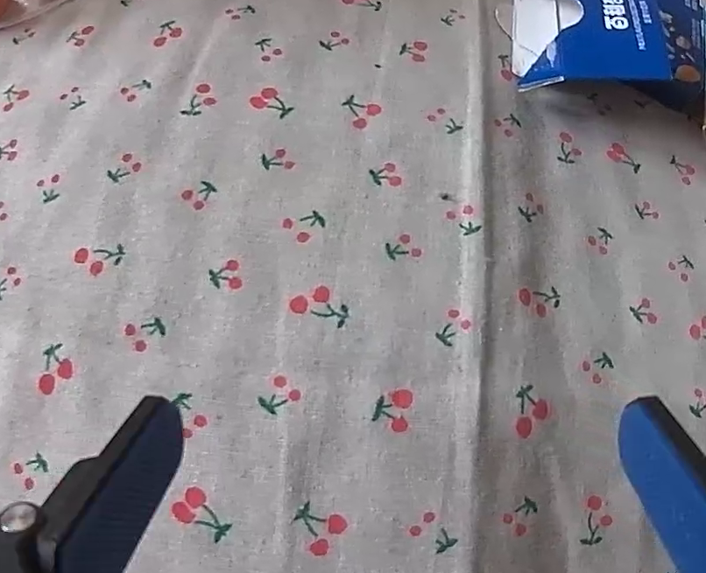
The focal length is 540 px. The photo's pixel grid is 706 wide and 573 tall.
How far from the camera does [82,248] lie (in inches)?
6.80

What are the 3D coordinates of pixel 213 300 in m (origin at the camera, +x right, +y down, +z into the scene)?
(-0.045, 0.005, 0.170)

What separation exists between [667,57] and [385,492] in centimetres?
19.4

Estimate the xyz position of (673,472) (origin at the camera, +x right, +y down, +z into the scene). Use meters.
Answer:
(0.058, 0.035, 0.082)

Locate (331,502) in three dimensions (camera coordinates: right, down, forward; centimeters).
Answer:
(-0.7, 6.4, 15.0)

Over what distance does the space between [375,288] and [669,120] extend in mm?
179

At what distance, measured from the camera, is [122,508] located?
8.4cm

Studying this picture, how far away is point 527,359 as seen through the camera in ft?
0.564

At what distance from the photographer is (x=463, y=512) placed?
0.150m

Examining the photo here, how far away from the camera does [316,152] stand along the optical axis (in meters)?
0.194

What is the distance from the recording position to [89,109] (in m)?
0.195

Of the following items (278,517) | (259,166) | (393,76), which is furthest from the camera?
(393,76)

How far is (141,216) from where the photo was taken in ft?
0.588

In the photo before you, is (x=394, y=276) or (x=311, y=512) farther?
(x=394, y=276)

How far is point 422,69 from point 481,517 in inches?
6.86

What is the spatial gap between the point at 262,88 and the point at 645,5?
0.566 feet

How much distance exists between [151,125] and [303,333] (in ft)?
0.336

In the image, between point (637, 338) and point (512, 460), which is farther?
point (637, 338)

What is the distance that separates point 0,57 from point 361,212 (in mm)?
195

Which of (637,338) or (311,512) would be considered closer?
(311,512)

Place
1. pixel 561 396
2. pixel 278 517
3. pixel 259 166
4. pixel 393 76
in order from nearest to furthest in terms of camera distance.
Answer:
pixel 278 517
pixel 561 396
pixel 259 166
pixel 393 76

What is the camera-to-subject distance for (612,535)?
6.01 inches

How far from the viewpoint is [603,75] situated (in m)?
0.184
